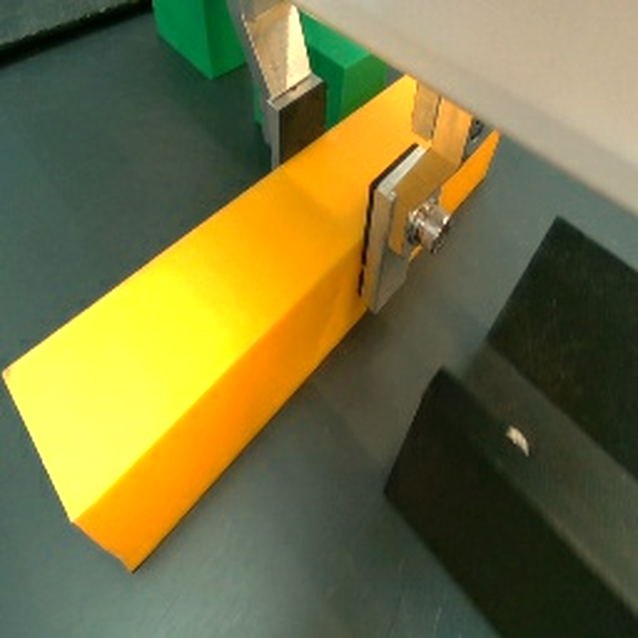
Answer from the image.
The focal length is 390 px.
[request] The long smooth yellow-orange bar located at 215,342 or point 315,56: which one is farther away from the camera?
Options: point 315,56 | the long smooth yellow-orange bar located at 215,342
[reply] point 315,56
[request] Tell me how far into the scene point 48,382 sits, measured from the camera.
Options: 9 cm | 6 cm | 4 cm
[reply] 9 cm
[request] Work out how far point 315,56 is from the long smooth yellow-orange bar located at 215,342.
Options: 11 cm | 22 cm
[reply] 11 cm
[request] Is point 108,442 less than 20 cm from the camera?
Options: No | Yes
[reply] Yes
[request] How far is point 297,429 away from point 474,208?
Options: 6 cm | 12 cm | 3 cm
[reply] 12 cm
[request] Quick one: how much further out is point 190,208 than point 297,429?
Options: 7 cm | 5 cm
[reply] 5 cm
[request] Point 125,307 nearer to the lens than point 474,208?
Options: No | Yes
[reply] Yes
